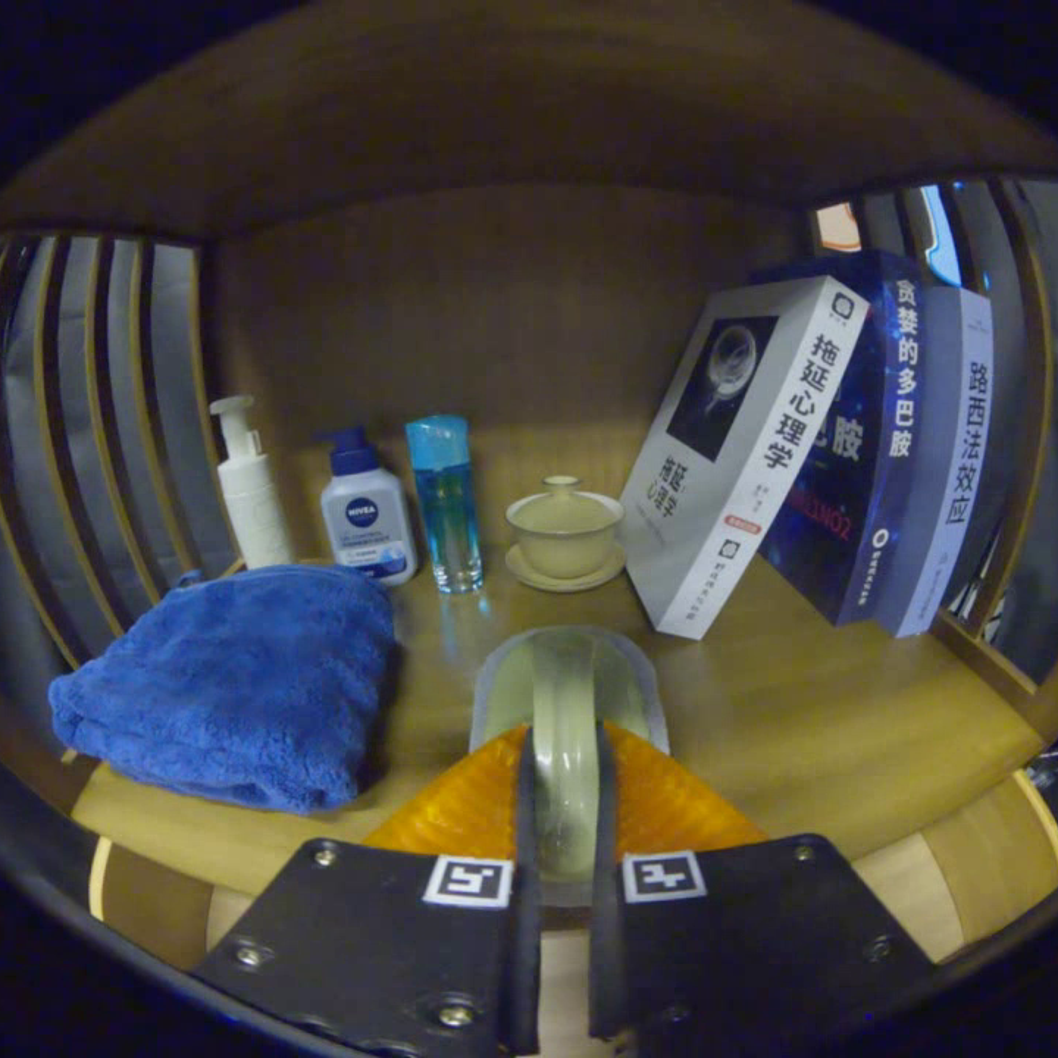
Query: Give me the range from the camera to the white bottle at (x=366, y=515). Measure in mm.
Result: approx. 327 millimetres
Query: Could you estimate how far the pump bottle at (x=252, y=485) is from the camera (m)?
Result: approx. 0.302 metres
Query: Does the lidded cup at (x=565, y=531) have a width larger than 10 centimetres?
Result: no
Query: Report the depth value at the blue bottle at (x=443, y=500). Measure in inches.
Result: approx. 12.4 inches
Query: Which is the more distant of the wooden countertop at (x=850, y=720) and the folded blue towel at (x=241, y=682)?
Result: the wooden countertop
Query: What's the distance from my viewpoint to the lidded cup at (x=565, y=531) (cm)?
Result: approx. 30.9 centimetres
